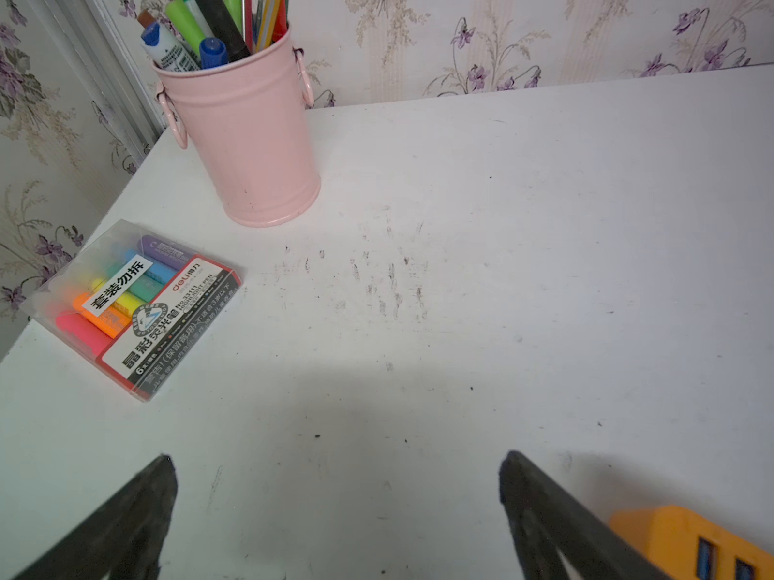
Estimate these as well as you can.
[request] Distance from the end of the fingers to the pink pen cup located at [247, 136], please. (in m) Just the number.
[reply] 0.217
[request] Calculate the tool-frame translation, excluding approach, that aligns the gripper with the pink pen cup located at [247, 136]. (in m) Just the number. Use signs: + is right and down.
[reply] [-0.068, -0.073]
